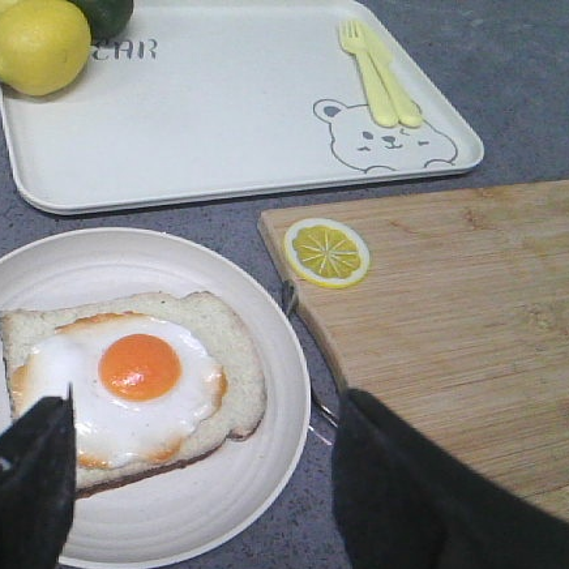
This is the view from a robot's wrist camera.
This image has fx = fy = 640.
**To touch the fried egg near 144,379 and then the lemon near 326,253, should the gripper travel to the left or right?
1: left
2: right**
2

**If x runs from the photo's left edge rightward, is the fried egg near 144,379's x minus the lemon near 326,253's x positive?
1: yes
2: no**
2

